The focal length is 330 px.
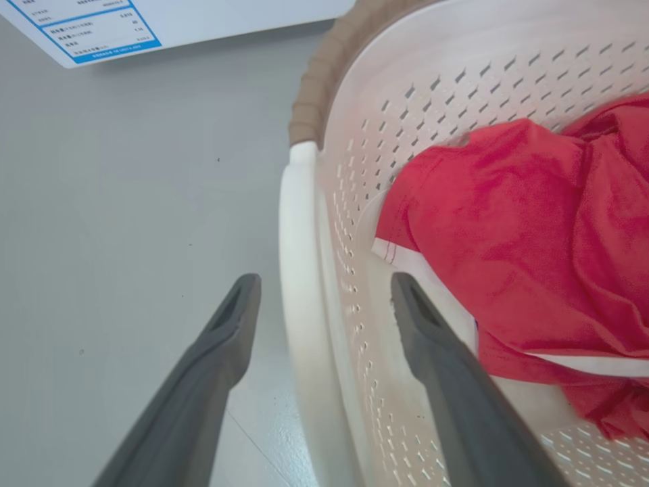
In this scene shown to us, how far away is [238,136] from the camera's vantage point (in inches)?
10.75

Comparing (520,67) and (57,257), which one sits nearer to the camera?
(520,67)

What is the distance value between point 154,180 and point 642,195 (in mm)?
333

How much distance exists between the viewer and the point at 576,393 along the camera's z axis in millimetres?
179

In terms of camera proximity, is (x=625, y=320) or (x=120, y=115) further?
(x=120, y=115)

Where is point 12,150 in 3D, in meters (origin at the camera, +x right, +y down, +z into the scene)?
(-0.283, -0.084, 0.291)

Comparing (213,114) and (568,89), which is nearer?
(568,89)

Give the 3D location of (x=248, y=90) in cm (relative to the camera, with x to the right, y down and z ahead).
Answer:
(-6.4, -12.7, 27.2)

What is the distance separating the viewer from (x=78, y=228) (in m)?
0.277

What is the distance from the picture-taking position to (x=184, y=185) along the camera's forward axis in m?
0.274

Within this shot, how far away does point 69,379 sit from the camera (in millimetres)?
261

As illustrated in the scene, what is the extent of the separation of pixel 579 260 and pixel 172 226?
0.281 metres

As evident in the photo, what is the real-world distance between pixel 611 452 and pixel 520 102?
0.194m

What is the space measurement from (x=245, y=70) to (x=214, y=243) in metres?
0.146

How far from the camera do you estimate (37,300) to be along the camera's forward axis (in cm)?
27.2

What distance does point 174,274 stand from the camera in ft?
0.869

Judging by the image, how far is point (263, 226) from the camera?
0.264m

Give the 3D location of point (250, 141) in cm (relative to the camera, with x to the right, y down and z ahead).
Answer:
(-6.1, -8.4, 27.2)

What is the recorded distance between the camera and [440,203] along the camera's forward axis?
0.630ft

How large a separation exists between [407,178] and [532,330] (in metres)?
0.109

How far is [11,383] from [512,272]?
1.247 feet
